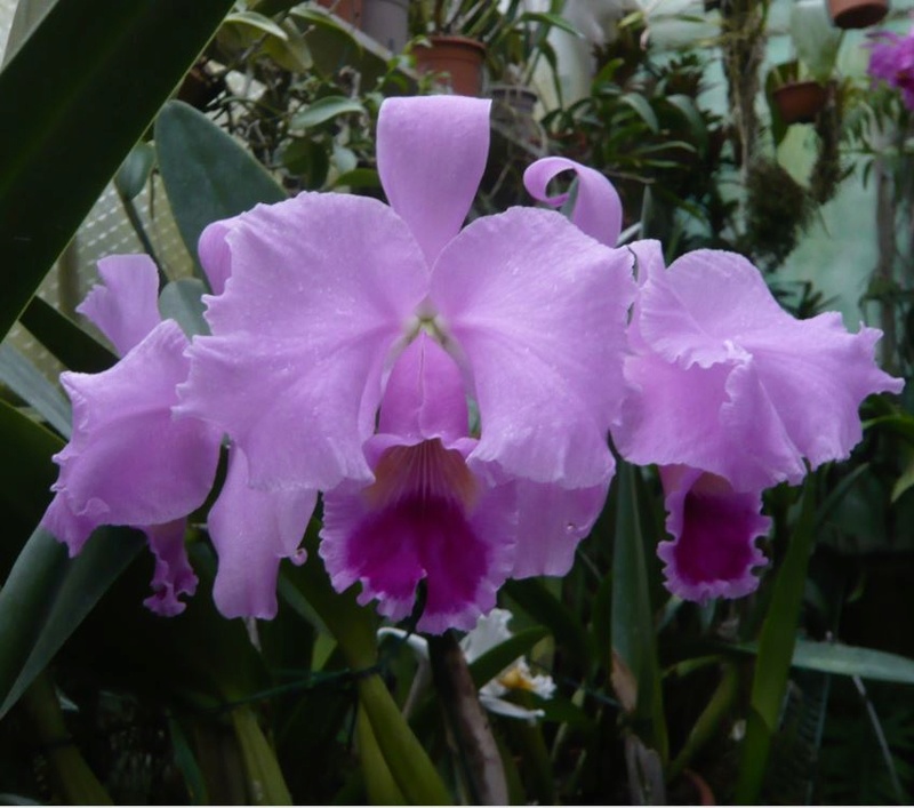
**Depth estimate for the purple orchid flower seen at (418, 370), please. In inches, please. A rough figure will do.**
21 in

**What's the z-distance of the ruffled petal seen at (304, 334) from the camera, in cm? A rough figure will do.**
51 cm

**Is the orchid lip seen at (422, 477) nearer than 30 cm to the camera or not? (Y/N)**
N

